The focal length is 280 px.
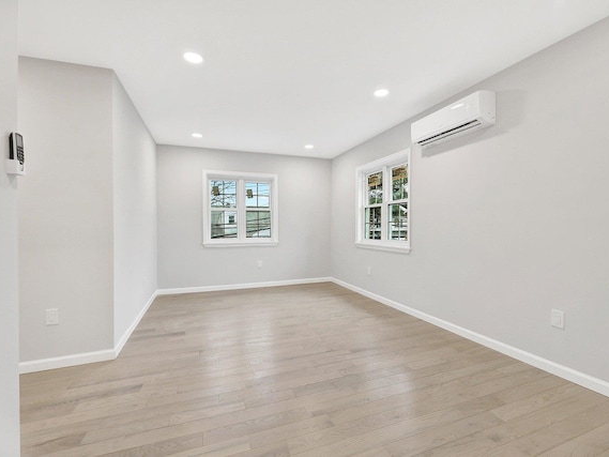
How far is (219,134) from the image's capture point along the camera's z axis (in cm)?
418

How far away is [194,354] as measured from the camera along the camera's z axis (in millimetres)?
2495

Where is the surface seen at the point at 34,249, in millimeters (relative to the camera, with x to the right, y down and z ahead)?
(-2080, 166, 2243)

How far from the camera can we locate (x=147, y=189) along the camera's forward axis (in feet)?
12.7

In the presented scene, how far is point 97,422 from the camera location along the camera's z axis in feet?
5.40

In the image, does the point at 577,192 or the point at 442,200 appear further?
the point at 442,200

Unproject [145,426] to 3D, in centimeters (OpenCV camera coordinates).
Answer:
(-89, 111, 160)

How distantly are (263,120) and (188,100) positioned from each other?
2.95ft

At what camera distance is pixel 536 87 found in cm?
218

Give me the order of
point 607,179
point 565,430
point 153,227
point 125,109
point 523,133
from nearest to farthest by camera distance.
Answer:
point 565,430
point 607,179
point 523,133
point 125,109
point 153,227

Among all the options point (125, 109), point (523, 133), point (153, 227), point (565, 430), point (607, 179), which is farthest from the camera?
point (153, 227)

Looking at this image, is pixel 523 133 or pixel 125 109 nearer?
pixel 523 133

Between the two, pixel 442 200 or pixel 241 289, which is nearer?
pixel 442 200

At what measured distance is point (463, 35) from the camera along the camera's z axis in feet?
6.53

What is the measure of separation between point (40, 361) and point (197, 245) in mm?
2760

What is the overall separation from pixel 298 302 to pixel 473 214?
2566 millimetres

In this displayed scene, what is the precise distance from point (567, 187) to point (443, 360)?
5.35 ft

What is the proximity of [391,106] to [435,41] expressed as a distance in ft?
3.72

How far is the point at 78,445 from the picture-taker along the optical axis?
1466 mm

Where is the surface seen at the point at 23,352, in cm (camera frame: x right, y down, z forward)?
(-216, 96, 224)

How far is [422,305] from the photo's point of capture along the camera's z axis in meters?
3.34

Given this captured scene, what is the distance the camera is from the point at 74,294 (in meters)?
2.34

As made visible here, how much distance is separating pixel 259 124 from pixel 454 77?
2.32 m
